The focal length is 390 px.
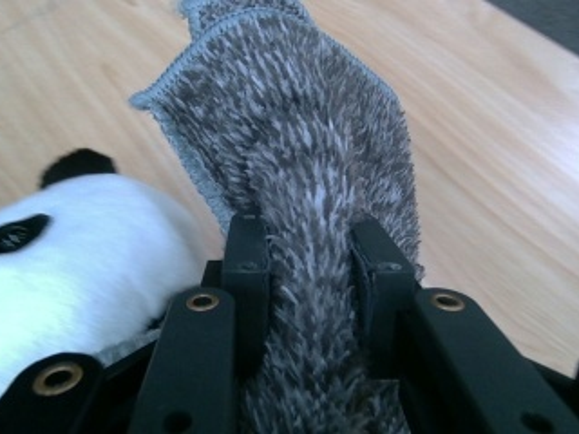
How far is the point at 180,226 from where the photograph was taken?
16.4cm

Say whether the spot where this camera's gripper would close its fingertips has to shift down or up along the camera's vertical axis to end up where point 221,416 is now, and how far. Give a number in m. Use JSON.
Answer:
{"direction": "down", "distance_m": 0.018}

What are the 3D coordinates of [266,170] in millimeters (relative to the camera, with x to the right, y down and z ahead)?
(-5, -11, 92)

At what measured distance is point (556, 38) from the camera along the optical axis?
109.8cm

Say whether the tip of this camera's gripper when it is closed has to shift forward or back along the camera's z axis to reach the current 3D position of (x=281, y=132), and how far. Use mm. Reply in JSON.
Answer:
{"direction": "back", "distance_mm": 19}

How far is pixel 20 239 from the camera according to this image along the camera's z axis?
139 mm

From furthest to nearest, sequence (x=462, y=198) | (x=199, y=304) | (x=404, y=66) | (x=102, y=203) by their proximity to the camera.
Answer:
(x=404, y=66) → (x=462, y=198) → (x=102, y=203) → (x=199, y=304)

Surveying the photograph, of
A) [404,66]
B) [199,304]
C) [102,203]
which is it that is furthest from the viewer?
[404,66]

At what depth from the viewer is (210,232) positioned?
0.241m

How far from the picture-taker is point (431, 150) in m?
0.259

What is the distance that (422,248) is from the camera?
0.235 m

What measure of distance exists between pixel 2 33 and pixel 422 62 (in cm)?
33.3

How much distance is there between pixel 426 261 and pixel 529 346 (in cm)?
6.7

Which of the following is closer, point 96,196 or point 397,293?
point 397,293

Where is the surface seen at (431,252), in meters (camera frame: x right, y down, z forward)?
(0.083, 0.021, 0.235)

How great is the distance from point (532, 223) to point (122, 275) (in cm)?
22.9

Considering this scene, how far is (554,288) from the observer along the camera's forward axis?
0.742ft

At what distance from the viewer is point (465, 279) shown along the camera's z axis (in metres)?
0.229

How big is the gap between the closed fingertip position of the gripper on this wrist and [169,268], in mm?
59

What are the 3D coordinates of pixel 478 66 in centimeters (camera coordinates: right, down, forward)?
(13.3, -10.7, 28.4)

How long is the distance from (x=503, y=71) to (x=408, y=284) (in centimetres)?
26.6

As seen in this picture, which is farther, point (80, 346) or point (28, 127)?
point (28, 127)

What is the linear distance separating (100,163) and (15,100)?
159mm

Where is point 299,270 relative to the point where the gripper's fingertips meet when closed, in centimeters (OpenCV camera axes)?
(-0.1, 0.5, -2.9)

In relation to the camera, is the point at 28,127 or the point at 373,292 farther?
the point at 28,127

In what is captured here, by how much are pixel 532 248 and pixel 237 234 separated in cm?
21.1

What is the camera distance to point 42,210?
0.151 meters
